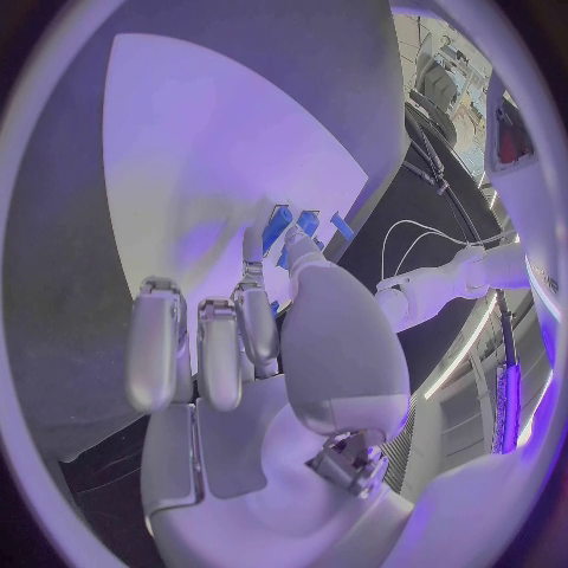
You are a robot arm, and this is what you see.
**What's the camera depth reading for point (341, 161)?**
I'd say 178 mm.

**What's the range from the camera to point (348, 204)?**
Roughly 298 mm from the viewpoint.

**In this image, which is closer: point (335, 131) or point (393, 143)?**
Point (335, 131) is closer to the camera.

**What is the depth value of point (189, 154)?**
67 mm or so.

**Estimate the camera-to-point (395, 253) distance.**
609 mm.

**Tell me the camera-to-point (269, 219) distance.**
Approximately 154 mm.

